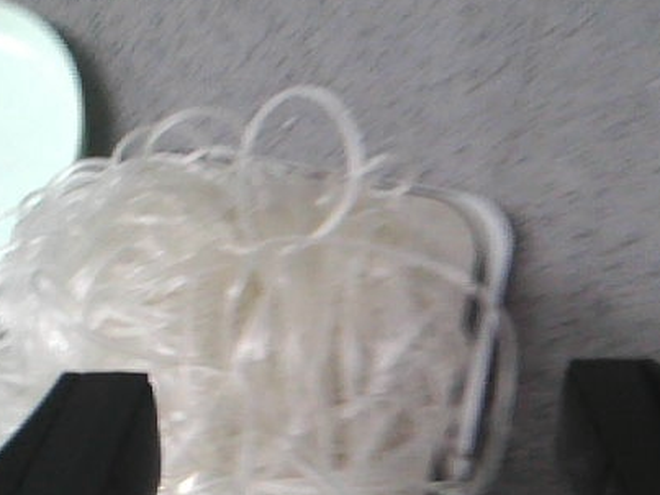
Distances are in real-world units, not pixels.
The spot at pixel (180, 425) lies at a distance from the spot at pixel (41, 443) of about 11.3 centimeters.
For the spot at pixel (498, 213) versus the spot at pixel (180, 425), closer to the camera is the spot at pixel (180, 425).
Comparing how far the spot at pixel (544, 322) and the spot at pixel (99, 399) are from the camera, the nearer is the spot at pixel (99, 399).
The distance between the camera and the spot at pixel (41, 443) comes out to 8.7 centimeters.
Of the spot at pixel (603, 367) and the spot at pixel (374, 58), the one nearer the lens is the spot at pixel (603, 367).
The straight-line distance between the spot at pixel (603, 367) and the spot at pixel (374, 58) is 27.4 centimeters.
